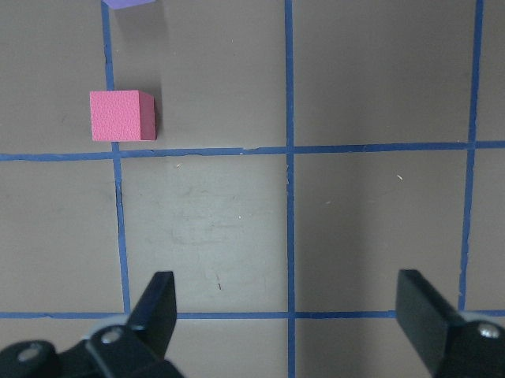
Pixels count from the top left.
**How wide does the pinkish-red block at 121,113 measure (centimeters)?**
8 cm.

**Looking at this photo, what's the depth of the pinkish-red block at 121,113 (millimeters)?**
442 mm.

